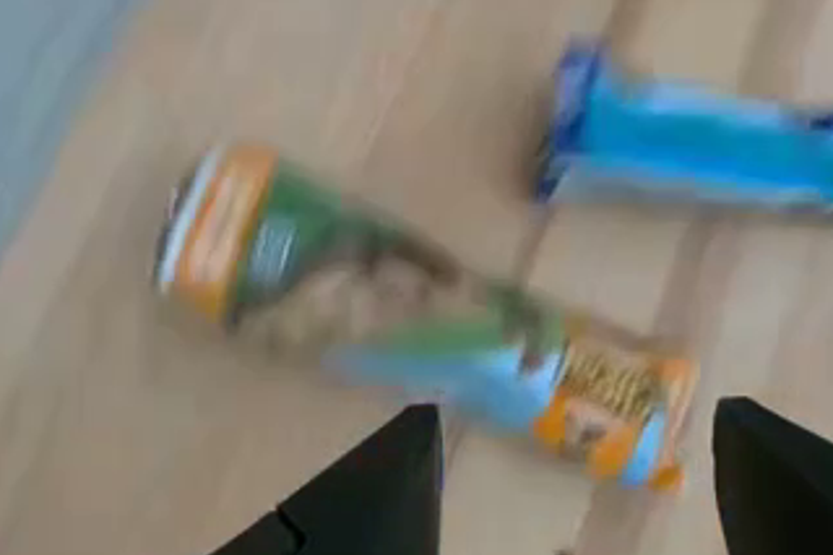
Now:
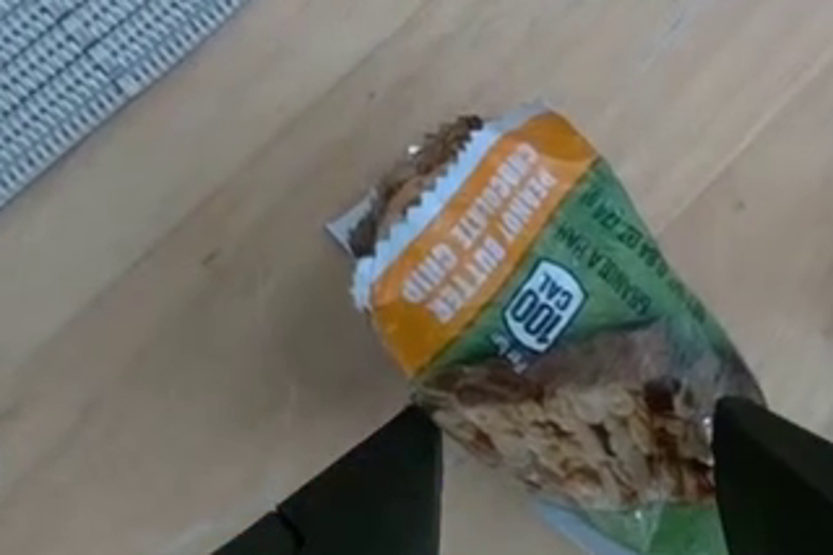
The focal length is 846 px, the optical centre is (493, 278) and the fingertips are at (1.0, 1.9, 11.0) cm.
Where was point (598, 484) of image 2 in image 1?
[350, 325]
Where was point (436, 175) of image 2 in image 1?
[184, 204]
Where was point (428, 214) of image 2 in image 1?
[187, 225]
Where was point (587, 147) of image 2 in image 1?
[271, 157]
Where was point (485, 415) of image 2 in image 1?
[268, 318]
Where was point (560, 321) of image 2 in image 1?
[285, 250]
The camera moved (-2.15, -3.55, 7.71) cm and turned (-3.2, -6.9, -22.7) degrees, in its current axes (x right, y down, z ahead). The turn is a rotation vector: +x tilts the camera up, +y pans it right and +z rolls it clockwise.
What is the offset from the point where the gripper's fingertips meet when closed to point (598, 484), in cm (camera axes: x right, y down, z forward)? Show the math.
Same point in image 1: (350, 325)
Lens distortion: small
With the camera's turn undone = (350, 325) rotated by (3.2, 6.9, 22.7) degrees = (453, 240)
Shift in y = 240 − 484 = -244 px
Pixels from centre = 240 − 278 = -38 px
Depth = (focal length × move down − pixels from centre × move ahead) ÷ shift = (846 × (-3.55) − (-38) × 7.71) ÷ (-244) = (-3003.3 − (-292.98)) ÷ (-244) = -2710.32 ÷ (-244) = 11.1 cm
Right of the camera = (x − centre x) × depth ÷ focal length = (598 − 493) × 11.1 ÷ 846 = 1.4 cm
Down from the camera = (y − centre y) × depth ÷ focal length = (484 − 278) × 11.1 ÷ 846 = 2.7 cm
From the fingertips = (right, down, depth) − fingertips = (1.4, 2.7, 11.1) − (1.0, 1.9, 11.0) = (0.4, 0.8, 0.1) cm
Would the fingertips close on that exact spot? yes
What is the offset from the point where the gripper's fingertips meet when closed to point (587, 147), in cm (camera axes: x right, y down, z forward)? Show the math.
Same point in image 1: (271, 157)
Lens distortion: small
With the camera's turn undone = (271, 157) rotated by (3.2, 6.9, 22.7) degrees = (444, 56)
Shift in x = 444 − 587 = -143 px
Pixels from centre = 444 − 493 = -49 px
Depth = (focal length × move right − pixels from centre × move ahead) ÷ shift = (846 × (-2.15) − (-49) × 7.71) ÷ (-143) = (-1818.9 − (-377.79)) ÷ (-143) = -1441.11 ÷ (-143) = 10.1 cm
Right of the camera = (x − centre x) × depth ÷ focal length = (587 − 493) × 10.1 ÷ 846 = 1.1 cm
Down from the camera = (y − centre y) × depth ÷ focal length = (147 − 278) × 10.1 ÷ 846 = -1.6 cm
From the fingertips = (right, down, depth) − fingertips = (1.1, -1.6, 10.1) − (1.0, 1.9, 11.0) = (0.1, -3.5, -0.9) cm
Would the fingertips close on that exact spot? no
